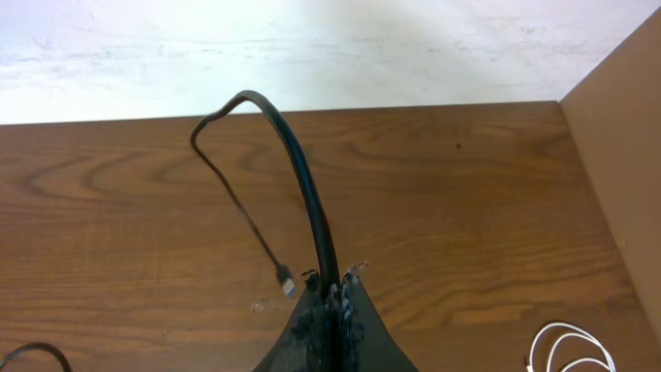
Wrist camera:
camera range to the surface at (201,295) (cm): 46
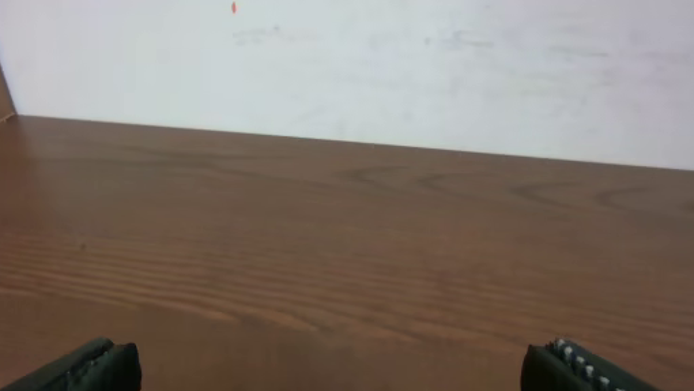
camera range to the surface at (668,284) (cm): 39
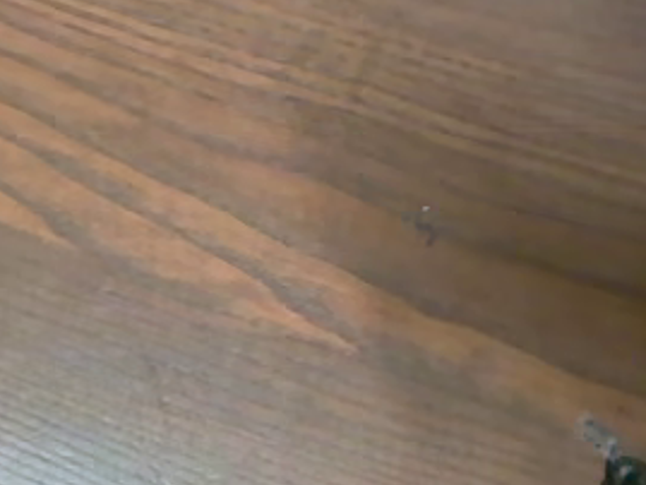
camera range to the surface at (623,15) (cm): 29
